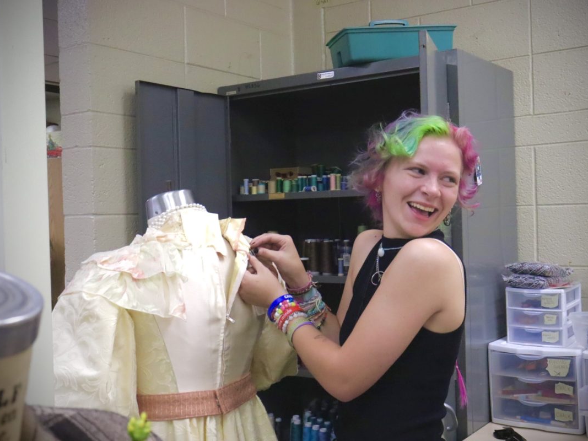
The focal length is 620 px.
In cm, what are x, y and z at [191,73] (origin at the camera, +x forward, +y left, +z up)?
(265, 44, 62)

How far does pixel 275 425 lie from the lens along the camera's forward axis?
2.69 metres

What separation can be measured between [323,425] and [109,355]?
4.83ft

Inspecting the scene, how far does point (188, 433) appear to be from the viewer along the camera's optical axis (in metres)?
1.37

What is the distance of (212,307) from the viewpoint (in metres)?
1.38

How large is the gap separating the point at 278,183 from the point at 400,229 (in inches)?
52.1

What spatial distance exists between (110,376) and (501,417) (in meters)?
1.61

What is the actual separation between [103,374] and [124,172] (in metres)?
1.26

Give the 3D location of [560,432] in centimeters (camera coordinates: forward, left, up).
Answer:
(216, -94, -74)

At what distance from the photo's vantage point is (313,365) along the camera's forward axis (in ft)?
4.14

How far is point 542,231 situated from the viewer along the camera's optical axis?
2498 millimetres

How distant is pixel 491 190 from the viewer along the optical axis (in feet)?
7.66

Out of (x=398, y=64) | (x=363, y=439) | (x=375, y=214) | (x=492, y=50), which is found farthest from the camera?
(x=492, y=50)

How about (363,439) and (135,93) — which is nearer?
(363,439)

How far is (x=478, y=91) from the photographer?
2279mm

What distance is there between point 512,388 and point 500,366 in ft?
0.31

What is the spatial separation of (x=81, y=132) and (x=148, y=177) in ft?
0.95

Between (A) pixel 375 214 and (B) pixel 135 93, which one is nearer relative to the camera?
(A) pixel 375 214

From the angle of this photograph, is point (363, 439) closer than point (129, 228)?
Yes

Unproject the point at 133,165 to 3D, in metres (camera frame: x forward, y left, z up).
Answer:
(2.40, 0.62, 0.21)

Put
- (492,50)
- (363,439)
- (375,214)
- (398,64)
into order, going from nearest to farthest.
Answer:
(363,439)
(375,214)
(398,64)
(492,50)

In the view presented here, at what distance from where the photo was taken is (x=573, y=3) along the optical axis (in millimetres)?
2416

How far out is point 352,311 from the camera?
1.37 m
